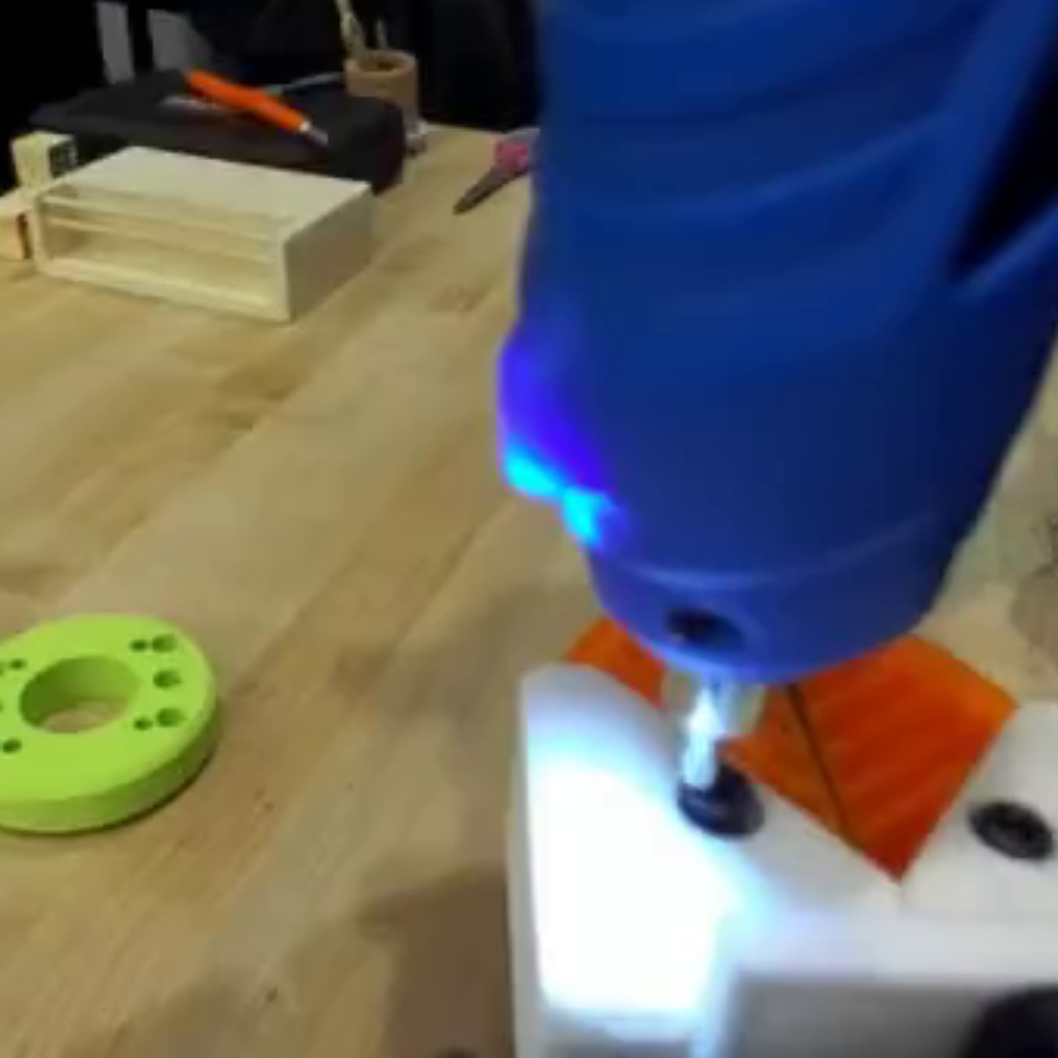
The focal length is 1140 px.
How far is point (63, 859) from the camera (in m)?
0.346
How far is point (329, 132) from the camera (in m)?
0.776
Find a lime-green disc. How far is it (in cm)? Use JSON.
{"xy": [51, 775], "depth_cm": 34.6}
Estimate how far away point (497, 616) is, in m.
0.446
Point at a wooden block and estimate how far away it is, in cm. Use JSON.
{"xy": [204, 232], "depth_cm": 68.2}
